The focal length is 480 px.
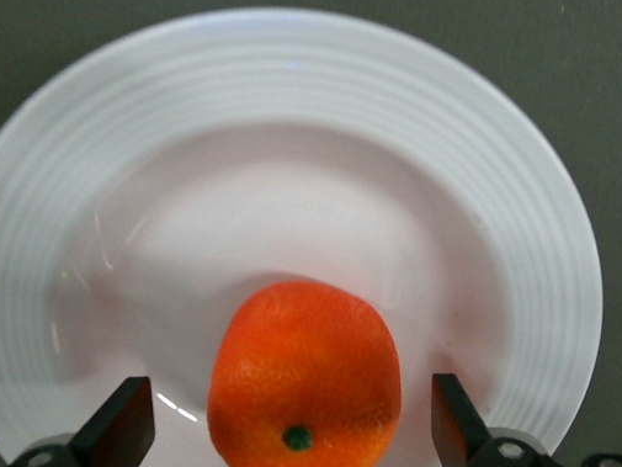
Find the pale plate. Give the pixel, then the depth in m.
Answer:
(271,73), 0.141 m

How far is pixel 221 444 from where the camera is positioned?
148 millimetres

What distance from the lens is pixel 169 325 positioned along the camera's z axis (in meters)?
0.18

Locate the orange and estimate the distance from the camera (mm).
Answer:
(304,382), 139 mm

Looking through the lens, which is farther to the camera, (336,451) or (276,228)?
(276,228)

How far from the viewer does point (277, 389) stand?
13.9 cm

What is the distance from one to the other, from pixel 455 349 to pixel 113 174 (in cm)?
13.5

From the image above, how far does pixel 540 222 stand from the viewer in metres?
0.15

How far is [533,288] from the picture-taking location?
0.519 feet

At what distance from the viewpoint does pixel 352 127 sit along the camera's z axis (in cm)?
15.0

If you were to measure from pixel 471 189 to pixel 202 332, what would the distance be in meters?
0.11

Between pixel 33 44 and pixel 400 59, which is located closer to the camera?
pixel 400 59

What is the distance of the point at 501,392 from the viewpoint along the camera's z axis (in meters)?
0.17

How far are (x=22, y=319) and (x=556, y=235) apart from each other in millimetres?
182

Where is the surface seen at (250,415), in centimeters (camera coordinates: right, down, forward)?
(-1.8, 5.3, 14.0)

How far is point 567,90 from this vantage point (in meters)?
0.16

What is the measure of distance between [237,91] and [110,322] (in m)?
0.10

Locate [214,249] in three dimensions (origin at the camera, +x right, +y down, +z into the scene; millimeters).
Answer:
(-35, 6, 175)

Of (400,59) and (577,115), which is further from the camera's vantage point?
(577,115)
